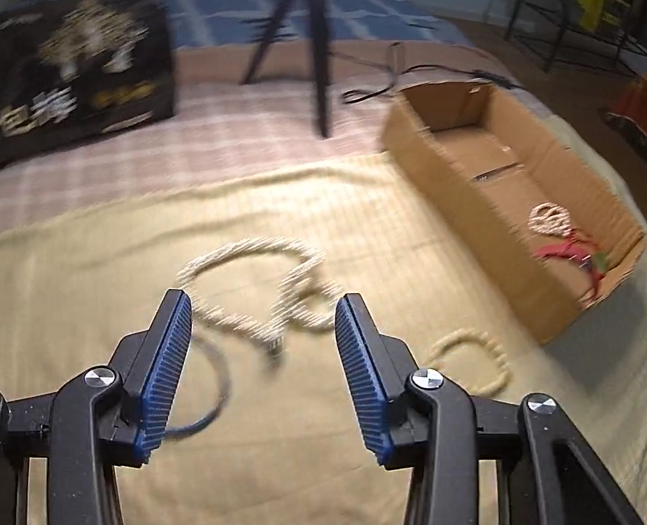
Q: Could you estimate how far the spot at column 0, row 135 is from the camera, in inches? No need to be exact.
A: 10
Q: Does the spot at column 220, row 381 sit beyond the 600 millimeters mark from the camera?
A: no
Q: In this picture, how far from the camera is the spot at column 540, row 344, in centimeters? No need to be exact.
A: 29
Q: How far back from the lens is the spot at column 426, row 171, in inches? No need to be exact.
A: 13
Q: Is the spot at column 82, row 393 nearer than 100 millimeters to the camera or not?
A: yes
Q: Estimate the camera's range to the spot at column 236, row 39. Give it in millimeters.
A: 531
